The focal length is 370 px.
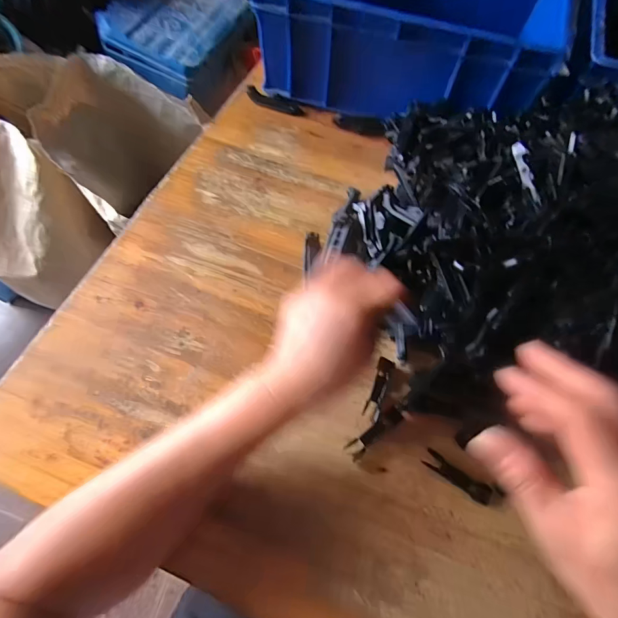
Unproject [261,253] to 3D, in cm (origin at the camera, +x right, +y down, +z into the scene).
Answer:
(-5.0, -5.8, 38.6)

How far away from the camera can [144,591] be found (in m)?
0.882

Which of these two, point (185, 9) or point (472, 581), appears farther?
point (185, 9)

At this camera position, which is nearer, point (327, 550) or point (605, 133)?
point (327, 550)

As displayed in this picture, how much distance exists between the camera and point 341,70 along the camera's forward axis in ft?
1.456

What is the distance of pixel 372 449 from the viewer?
302 millimetres

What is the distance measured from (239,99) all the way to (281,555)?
51.0 centimetres

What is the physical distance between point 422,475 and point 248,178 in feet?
1.176

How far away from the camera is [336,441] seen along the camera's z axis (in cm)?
30.3

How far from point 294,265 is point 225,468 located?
20.2cm

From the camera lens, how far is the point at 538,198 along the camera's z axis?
0.307 m

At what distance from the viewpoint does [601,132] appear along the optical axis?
0.320 metres

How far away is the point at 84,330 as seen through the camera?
33.8cm

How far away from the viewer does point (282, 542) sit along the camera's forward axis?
273 millimetres

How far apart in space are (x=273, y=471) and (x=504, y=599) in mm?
184

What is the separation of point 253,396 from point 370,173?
323 millimetres

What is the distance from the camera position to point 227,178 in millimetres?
433

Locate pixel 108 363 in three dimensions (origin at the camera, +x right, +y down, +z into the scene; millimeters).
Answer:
(-177, 48, 326)

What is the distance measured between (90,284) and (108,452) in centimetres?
16.3

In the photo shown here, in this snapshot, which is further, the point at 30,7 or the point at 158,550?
the point at 30,7

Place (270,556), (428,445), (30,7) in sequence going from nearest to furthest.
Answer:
(270,556) < (428,445) < (30,7)

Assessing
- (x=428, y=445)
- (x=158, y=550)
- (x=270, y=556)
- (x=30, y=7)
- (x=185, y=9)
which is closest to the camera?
(x=158, y=550)

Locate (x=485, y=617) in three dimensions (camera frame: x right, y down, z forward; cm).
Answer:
(12.2, 21.3, 25.4)
